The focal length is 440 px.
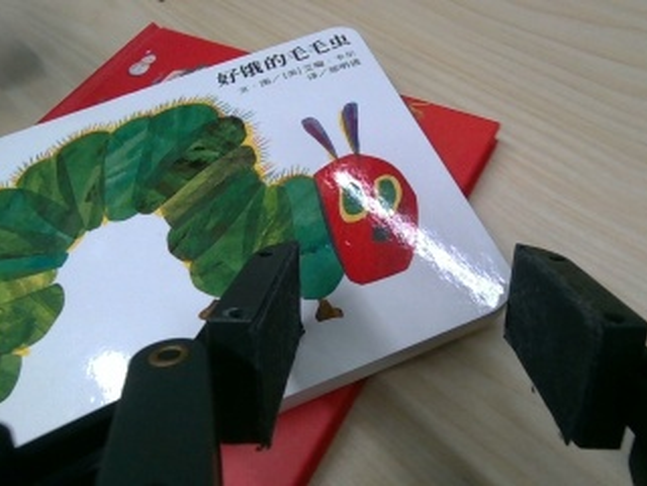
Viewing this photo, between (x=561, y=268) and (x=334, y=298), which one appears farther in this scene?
(x=334, y=298)

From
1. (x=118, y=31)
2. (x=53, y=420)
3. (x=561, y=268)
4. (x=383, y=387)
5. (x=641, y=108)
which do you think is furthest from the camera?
(x=118, y=31)

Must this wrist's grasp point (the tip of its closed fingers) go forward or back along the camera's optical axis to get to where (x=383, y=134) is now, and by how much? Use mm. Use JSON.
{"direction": "forward", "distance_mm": 25}

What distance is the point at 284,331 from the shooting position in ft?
0.26

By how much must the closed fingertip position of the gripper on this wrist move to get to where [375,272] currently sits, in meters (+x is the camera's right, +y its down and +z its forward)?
(-0.005, 0.001, 0.001)

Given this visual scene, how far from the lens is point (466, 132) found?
0.14 m

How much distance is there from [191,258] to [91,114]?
80 millimetres

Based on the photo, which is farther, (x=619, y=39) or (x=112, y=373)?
(x=619, y=39)

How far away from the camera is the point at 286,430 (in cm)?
11.0

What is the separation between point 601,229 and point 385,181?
68 millimetres

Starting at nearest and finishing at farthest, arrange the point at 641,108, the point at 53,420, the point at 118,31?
the point at 53,420 → the point at 641,108 → the point at 118,31

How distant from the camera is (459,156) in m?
0.14

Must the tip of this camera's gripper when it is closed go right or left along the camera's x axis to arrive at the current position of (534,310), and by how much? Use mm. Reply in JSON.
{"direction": "right", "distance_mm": 19}

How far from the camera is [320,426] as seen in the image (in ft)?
0.36

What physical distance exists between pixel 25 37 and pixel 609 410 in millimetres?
319

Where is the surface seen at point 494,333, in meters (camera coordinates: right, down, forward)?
(0.048, 0.025, 0.120)

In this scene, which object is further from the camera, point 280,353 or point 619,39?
point 619,39

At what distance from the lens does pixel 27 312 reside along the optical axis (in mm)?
128

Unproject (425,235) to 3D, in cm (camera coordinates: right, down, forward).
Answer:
(2.7, -0.2, 11.5)

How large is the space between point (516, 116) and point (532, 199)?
37 mm

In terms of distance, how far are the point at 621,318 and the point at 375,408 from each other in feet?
0.24

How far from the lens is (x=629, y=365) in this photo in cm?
5.8

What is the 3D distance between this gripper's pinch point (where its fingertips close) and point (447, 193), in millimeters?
27

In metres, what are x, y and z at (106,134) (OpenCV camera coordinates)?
(-0.075, -0.038, 0.159)

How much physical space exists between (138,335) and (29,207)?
2.64 inches

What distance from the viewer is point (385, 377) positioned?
121 millimetres

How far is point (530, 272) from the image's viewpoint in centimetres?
7.8
